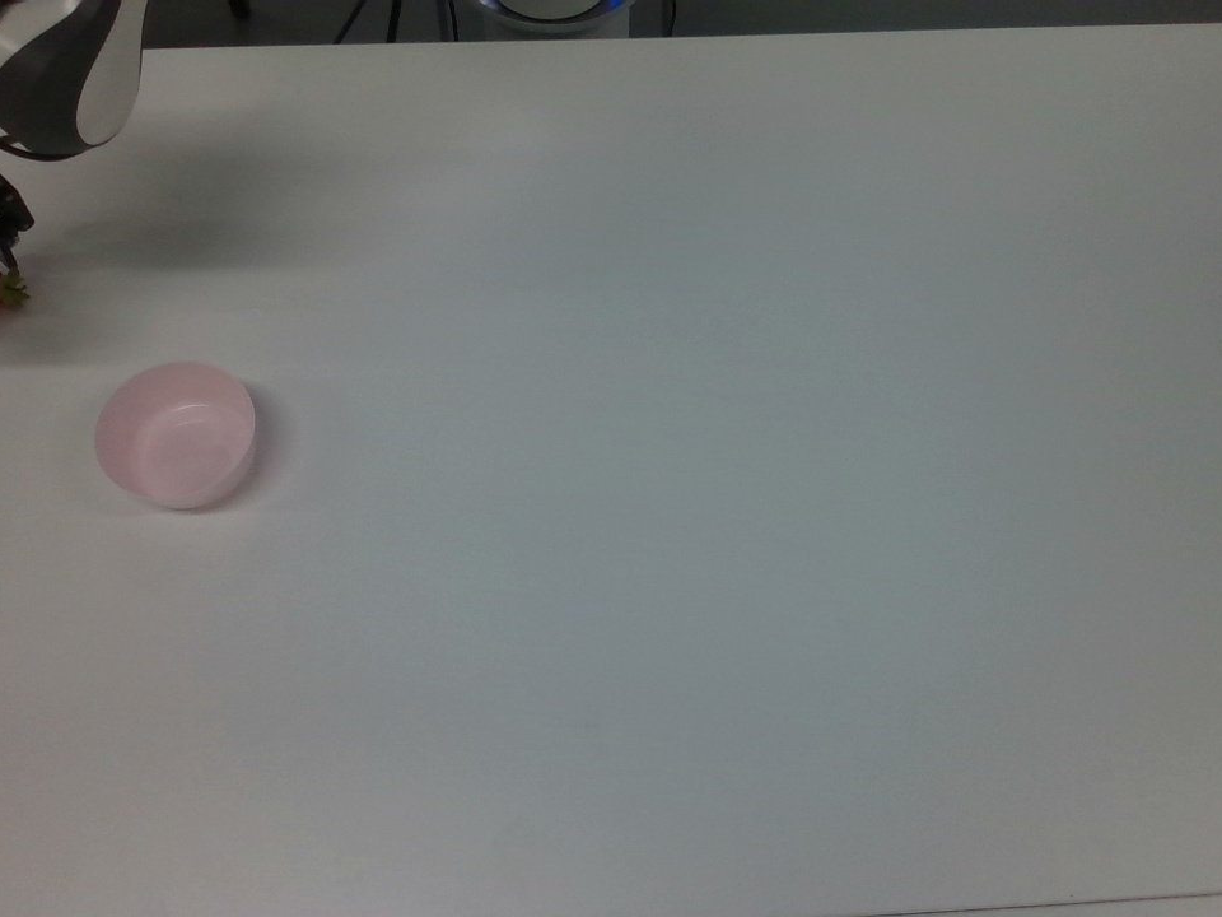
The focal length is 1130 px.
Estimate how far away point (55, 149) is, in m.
0.74
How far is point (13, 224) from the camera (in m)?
0.92
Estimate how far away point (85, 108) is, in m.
0.71
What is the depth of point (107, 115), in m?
0.73
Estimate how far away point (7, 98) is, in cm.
69.8
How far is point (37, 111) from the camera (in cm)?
69.9
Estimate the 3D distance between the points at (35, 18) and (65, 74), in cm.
3.7
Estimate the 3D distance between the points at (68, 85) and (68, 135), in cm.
3.5
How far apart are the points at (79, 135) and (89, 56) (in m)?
0.05
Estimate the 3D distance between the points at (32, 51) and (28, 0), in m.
0.04
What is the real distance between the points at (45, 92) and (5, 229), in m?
0.27
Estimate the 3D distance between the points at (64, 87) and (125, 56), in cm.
4.6
